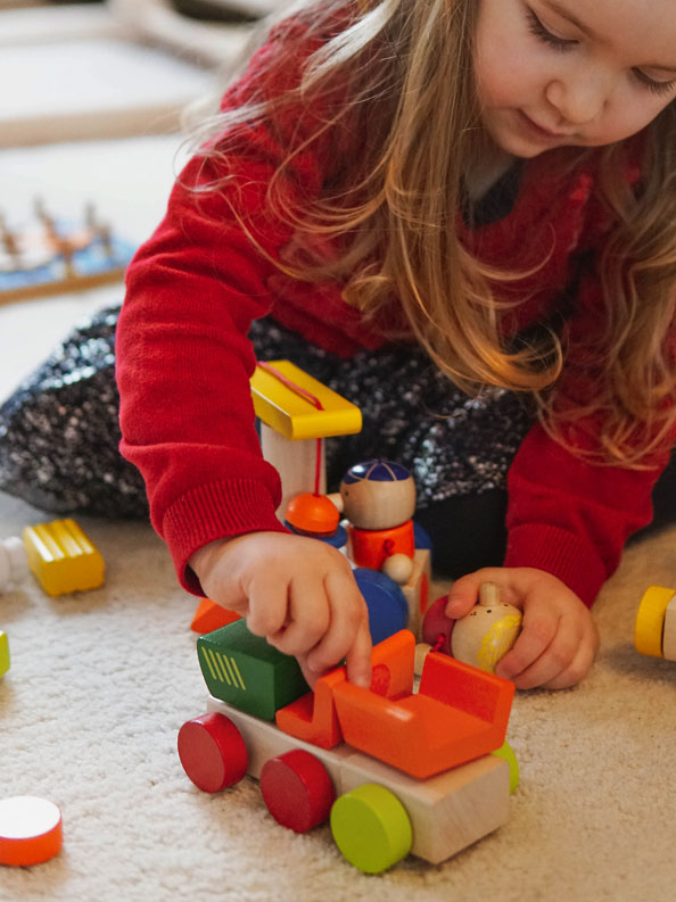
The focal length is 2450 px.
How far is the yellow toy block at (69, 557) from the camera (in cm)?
127.5
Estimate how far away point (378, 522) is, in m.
1.20
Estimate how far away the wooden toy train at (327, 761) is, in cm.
105.0
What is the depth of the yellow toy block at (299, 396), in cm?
119.5
